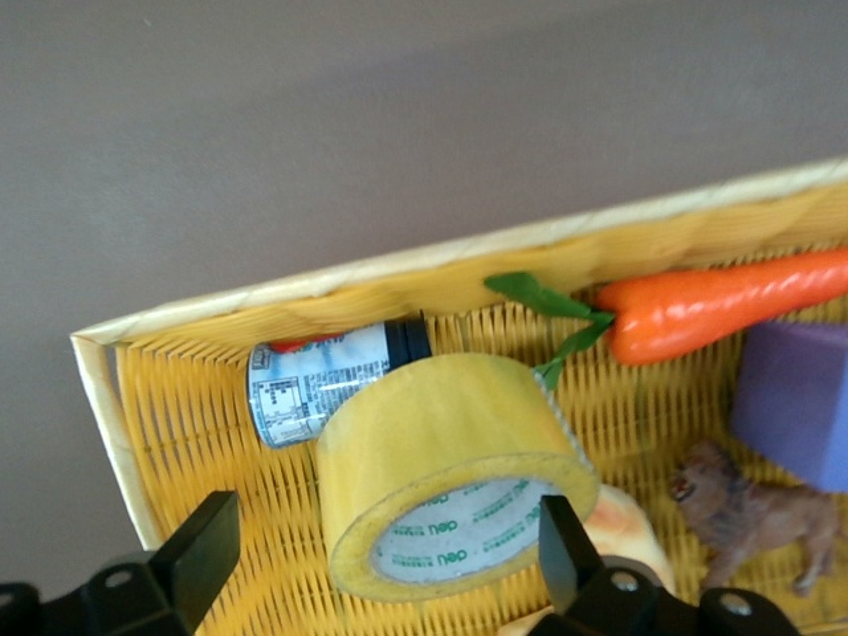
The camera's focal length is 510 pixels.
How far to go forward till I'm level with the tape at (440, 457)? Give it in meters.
About 0.010 meters.
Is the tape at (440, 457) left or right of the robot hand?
Right.
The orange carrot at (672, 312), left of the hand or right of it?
Right.
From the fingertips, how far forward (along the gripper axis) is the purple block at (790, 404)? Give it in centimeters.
About 6.7 centimeters.
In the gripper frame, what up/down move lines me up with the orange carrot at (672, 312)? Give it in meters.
Up by 0.056 meters.
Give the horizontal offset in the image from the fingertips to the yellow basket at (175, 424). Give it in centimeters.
Left by 9.4 centimeters.
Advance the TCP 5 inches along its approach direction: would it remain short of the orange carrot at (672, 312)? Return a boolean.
False
